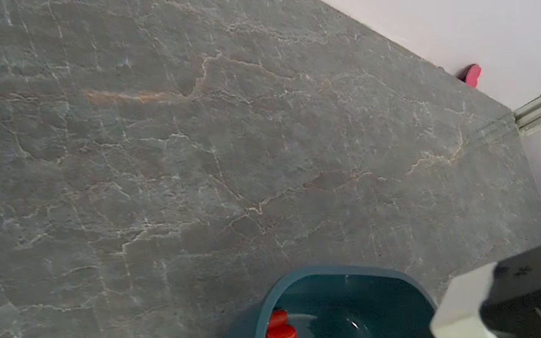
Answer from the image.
**Question:** Which is at less depth: the point at (34, 140) or the point at (108, 87)?
1. the point at (108, 87)
2. the point at (34, 140)
**Answer:** 2. the point at (34, 140)

**Question:** how far is it the point at (108, 87) to the point at (34, 140)
1. 6 cm
2. 3 cm
**Answer:** 1. 6 cm

**Question:** how far away is the point at (297, 5) from the camera in this shot
1. 23 cm
2. 12 cm
3. 45 cm
**Answer:** 3. 45 cm

**Question:** Given the point at (112, 299) and the point at (336, 159), return the one farther from the camera.
1. the point at (112, 299)
2. the point at (336, 159)
**Answer:** 2. the point at (336, 159)

**Question:** Can you tell me whether the point at (498, 86) or the point at (49, 243) is closer to the camera?
1. the point at (498, 86)
2. the point at (49, 243)
**Answer:** 2. the point at (49, 243)

